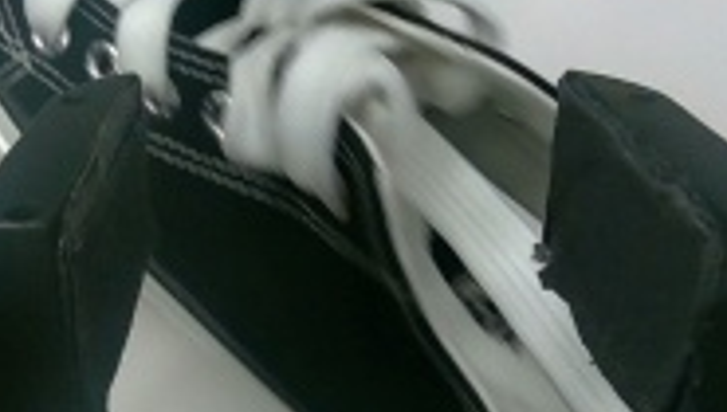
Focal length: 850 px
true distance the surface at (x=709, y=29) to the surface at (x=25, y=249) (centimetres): 39.7
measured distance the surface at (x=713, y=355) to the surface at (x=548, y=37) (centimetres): 34.1
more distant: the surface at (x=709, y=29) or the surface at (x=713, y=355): surface at (x=709, y=29)
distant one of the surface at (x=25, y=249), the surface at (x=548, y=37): surface at (x=548, y=37)
